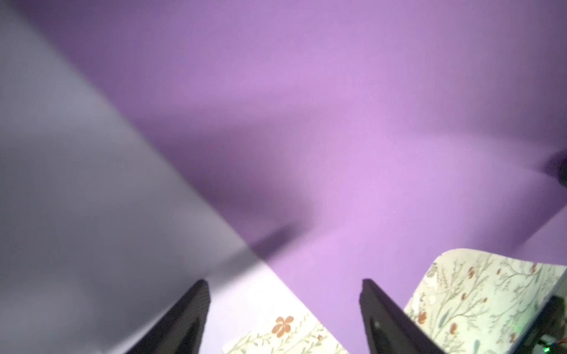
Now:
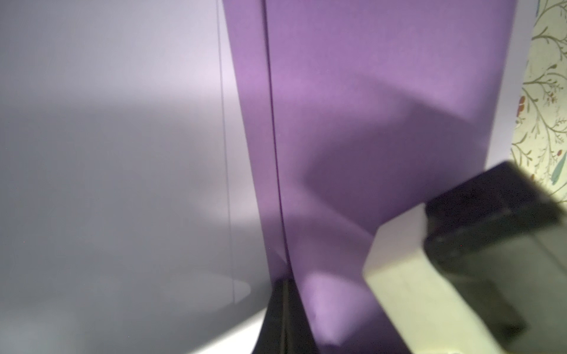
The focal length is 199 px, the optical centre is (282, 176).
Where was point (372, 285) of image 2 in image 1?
moved
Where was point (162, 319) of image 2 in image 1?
out of view
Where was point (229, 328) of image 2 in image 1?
out of view
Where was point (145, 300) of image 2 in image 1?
out of view
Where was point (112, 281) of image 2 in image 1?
out of view
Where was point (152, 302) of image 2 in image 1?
out of view
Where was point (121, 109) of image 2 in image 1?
out of view
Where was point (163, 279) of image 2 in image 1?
out of view
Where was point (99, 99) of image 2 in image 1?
out of view
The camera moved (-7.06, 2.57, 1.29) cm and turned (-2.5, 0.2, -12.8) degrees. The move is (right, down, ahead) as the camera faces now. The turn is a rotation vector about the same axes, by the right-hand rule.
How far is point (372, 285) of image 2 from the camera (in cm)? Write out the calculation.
Match in image 1: it moved, so can't triangulate
Depth ≈ 6.1 cm
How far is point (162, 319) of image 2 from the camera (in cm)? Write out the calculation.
Match in image 1: out of view, so can't triangulate
Depth ≈ 8.1 cm
